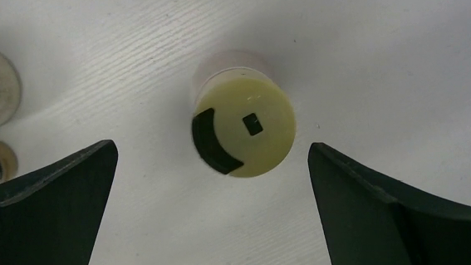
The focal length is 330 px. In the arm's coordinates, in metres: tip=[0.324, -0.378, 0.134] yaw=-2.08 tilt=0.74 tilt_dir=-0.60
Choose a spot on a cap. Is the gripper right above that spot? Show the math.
Cap: at (248, 124)
Spot straight below the gripper: (212, 147)
Gap right in the image ≈ 0.015 m
Gap up in the image ≈ 0.013 m
Image right, in the arm's axes = (cos(yaw), sin(yaw)) = (cos(-2.08), sin(-2.08)) = (-0.487, -0.873)
Image up, in the arm's axes = (-sin(yaw), cos(yaw)) = (0.873, -0.487)
Move = gap right · image right + gap up · image up = 0.015 · (-0.487, -0.873) + 0.013 · (0.873, -0.487) = (0.004, -0.019) m
New position = tip + move = (0.324, -0.378) + (0.004, -0.019) = (0.328, -0.397) m
Distance to move = √(0.004² + (-0.019)²) = 0.019 m
Lined up (within 0.02 m)? 0.019 < 0.02, so yes
